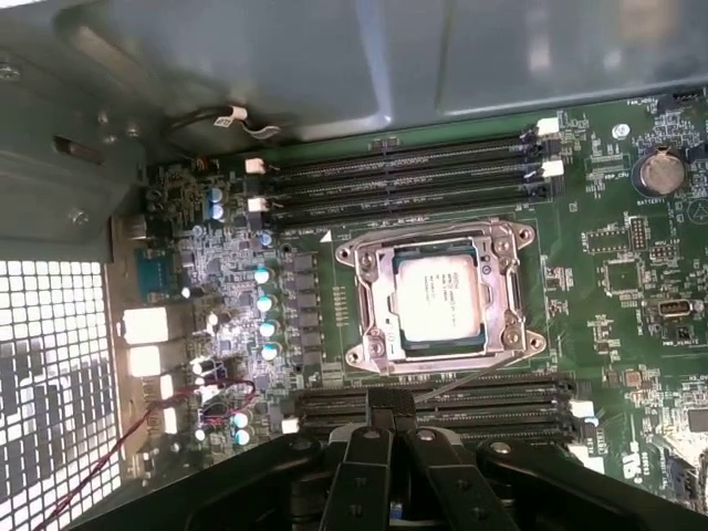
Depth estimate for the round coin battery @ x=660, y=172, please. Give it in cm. roughly 20.8 cm
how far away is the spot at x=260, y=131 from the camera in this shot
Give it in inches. roughly 8.6 in
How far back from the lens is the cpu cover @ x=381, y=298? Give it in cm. roughly 22.8 cm
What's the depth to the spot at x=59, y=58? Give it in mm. roughly 136 mm
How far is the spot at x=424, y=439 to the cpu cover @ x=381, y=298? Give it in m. roughly 0.113 m
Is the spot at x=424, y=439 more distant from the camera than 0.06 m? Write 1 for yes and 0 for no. 1
